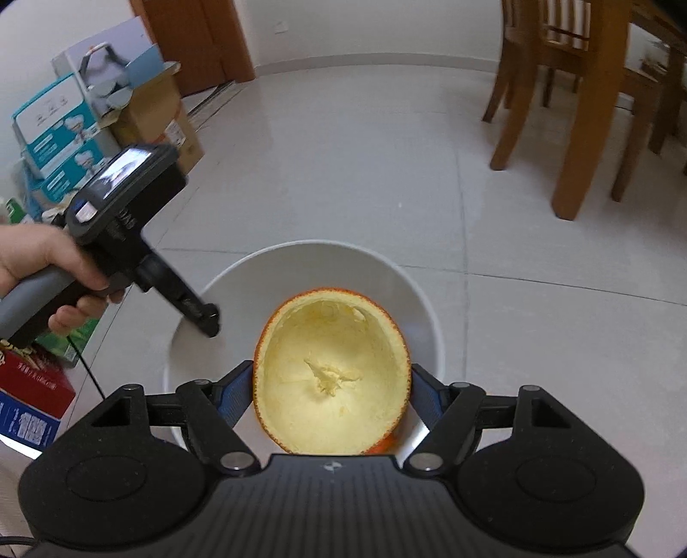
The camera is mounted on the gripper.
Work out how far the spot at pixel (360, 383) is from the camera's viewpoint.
Somewhere near 0.127 meters.

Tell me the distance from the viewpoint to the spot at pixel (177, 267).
That's 0.703 meters.

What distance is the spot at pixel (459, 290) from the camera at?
About 0.596 meters.

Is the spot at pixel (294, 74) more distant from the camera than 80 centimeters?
yes

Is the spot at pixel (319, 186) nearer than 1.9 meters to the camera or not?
yes

